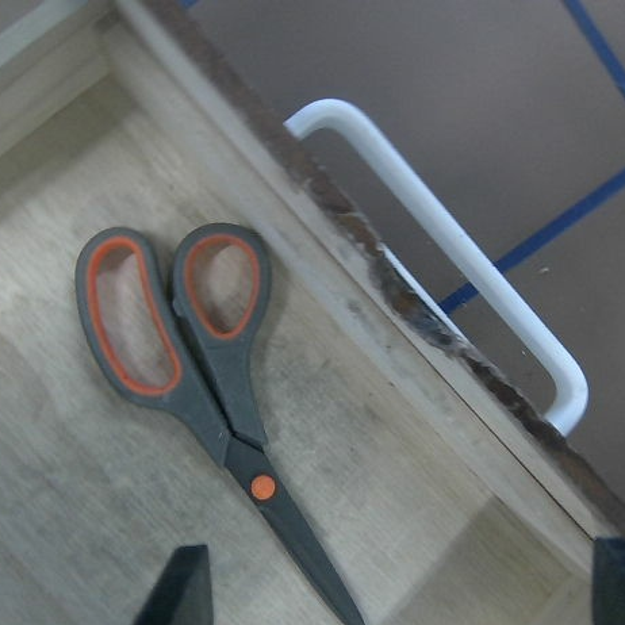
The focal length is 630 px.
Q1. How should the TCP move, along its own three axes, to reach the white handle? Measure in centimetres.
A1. Go 1.7cm left, 12.9cm up and 9.1cm forward.

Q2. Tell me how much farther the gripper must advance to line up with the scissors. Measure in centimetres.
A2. 9.5cm more.

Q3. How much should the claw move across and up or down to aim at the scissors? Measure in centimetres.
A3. It needs 7.0cm left and 2.1cm up.

